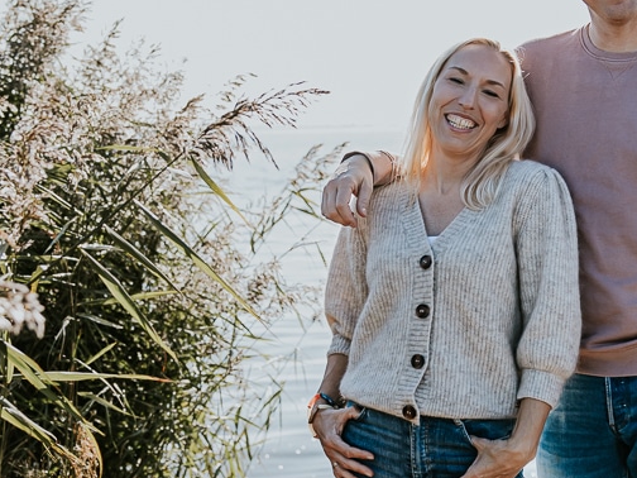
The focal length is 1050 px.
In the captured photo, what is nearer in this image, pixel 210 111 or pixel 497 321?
pixel 497 321

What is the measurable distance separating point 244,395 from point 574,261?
183 centimetres

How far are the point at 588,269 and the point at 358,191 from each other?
22.8 inches

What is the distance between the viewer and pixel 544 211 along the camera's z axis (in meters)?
2.30

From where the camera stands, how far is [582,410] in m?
2.50

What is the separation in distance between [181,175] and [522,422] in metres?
1.63

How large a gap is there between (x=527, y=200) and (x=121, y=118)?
135 centimetres

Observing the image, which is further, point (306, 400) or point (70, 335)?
point (306, 400)

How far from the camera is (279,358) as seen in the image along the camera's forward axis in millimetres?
4187

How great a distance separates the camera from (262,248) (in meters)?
4.46

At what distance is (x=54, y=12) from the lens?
353 cm

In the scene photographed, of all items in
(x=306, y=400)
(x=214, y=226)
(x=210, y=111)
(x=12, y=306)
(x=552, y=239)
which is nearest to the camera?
(x=12, y=306)

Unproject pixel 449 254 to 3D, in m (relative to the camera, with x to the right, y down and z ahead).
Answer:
(0.29, 0.04, 2.32)

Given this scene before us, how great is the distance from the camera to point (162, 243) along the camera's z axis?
3480mm

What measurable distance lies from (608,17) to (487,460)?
3.58ft

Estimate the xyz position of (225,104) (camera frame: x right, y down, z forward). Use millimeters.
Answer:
(-248, -361, 2820)

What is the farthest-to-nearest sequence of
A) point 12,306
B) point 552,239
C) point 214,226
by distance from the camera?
point 214,226 > point 552,239 > point 12,306

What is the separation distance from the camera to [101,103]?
297 centimetres

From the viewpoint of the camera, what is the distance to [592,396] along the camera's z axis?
248 cm

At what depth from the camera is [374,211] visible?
8.42 feet

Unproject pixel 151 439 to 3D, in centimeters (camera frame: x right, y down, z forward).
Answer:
(-51, 62, 332)

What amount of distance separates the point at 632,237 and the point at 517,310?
33cm

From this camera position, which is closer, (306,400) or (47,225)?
(47,225)
